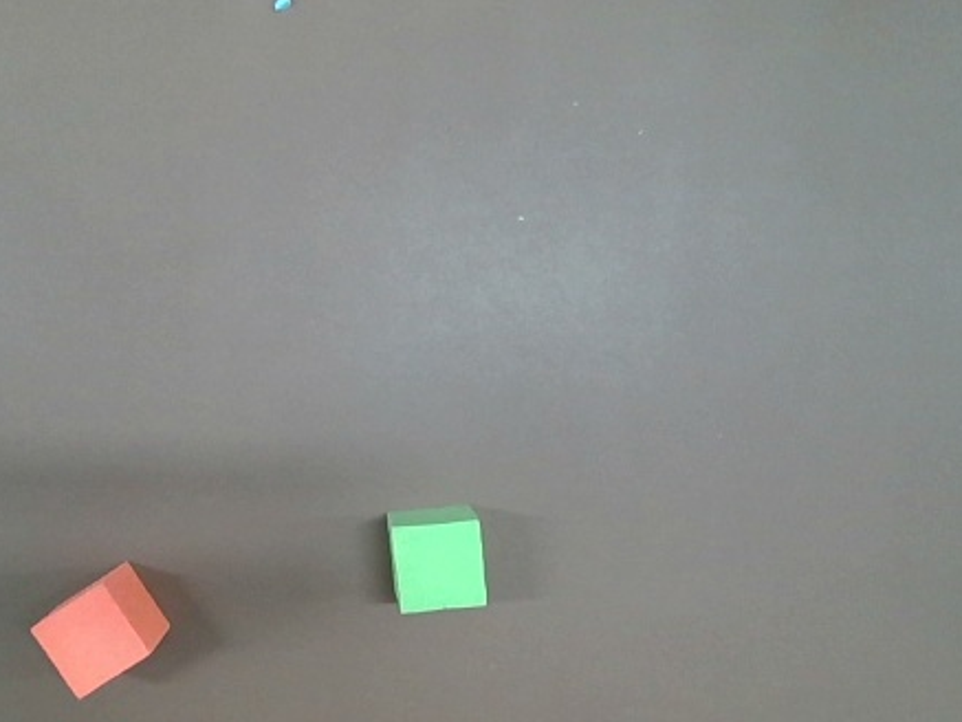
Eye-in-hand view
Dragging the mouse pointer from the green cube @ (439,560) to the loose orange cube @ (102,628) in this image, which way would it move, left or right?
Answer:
Left.
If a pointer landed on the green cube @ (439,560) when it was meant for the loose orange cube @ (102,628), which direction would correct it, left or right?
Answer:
Left.
